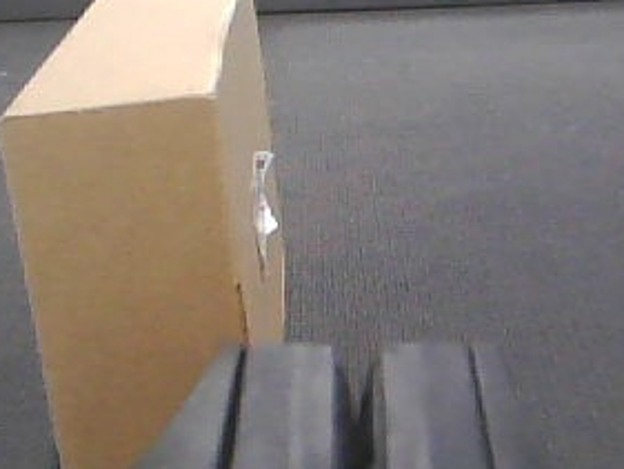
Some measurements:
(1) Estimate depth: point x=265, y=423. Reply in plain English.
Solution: 103 millimetres.
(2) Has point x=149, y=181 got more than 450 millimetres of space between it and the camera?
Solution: no
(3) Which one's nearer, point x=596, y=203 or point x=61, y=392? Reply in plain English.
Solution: That would be point x=61, y=392.
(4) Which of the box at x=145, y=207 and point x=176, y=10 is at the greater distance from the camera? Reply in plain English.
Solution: Point x=176, y=10 is more distant.
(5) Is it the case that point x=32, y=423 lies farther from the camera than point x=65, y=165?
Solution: yes
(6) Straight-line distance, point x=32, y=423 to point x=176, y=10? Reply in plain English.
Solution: Straight line: 163 millimetres.
